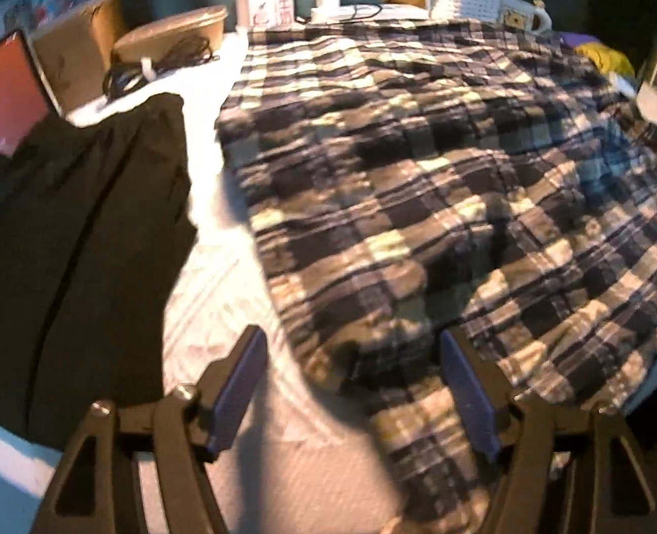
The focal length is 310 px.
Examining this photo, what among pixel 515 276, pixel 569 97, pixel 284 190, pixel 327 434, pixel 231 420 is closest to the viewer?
pixel 231 420

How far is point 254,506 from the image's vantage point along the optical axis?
0.300 ft

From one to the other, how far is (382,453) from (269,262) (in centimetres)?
9.6

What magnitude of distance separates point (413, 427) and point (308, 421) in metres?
0.040

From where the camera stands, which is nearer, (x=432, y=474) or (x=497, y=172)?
(x=432, y=474)

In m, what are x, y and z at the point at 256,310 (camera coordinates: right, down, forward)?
(-0.032, 0.019, 0.136)

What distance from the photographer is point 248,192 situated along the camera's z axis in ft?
0.508

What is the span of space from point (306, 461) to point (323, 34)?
0.423 meters

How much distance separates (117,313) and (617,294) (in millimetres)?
267

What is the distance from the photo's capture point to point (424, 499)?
0.292 ft

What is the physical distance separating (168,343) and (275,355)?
5.2 centimetres

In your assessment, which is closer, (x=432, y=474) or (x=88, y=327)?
(x=432, y=474)

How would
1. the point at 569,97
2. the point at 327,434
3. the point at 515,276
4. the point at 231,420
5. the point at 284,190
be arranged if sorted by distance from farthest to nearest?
the point at 569,97 > the point at 284,190 > the point at 515,276 > the point at 327,434 > the point at 231,420

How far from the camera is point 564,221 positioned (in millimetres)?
148

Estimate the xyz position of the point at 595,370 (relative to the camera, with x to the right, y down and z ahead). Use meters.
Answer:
(0.122, 0.050, 0.099)

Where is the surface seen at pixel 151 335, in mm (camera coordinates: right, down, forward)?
(-83, 32, 127)

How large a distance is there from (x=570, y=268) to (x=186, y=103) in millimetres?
332

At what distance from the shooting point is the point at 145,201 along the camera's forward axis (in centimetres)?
15.9

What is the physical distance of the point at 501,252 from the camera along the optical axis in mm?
141

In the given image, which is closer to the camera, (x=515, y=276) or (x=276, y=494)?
(x=276, y=494)

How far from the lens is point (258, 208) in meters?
0.153

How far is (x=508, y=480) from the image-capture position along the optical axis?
4.6 centimetres

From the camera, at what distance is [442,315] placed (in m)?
0.125
